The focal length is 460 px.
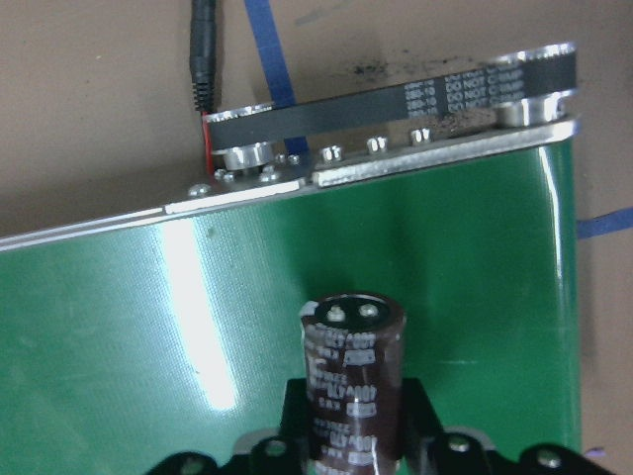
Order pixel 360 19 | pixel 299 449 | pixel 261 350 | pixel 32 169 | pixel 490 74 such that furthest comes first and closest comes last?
1. pixel 32 169
2. pixel 360 19
3. pixel 261 350
4. pixel 490 74
5. pixel 299 449

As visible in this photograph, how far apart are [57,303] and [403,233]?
0.120m

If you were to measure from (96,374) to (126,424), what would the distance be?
0.074 ft

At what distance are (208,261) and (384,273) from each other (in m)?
0.058

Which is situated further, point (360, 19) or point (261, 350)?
point (360, 19)

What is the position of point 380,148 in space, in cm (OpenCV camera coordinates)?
(1.8, -2.7, 14.4)

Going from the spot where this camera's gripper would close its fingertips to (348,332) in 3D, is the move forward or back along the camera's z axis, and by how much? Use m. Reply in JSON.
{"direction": "back", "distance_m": 0.034}

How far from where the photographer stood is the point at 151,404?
16.8cm

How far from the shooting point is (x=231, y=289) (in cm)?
15.3

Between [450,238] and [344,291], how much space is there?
3.7cm

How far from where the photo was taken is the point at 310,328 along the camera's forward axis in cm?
13.1

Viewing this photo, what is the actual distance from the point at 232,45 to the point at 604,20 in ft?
0.509

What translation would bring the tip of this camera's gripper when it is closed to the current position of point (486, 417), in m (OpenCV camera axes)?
(0.047, 0.005, 0.002)

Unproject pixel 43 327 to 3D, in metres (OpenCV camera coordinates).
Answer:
(-0.098, 0.033, 0.160)

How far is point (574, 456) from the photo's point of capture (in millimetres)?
104

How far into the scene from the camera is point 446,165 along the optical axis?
136mm

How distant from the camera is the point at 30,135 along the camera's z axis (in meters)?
0.212

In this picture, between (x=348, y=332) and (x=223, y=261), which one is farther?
(x=223, y=261)

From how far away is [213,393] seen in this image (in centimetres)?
16.5

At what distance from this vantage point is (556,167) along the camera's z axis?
136 millimetres

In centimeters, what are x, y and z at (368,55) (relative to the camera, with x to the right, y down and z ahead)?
(2.0, -7.6, 19.4)

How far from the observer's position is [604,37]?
189 millimetres

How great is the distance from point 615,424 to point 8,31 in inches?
14.07

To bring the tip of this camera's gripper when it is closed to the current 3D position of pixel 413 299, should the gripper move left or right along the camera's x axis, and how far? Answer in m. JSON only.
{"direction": "right", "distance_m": 0.019}

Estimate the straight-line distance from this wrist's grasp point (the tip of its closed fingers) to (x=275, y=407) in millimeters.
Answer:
29

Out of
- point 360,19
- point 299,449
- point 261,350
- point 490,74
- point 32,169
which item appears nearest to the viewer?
point 299,449

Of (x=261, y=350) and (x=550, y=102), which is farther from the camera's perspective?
(x=261, y=350)
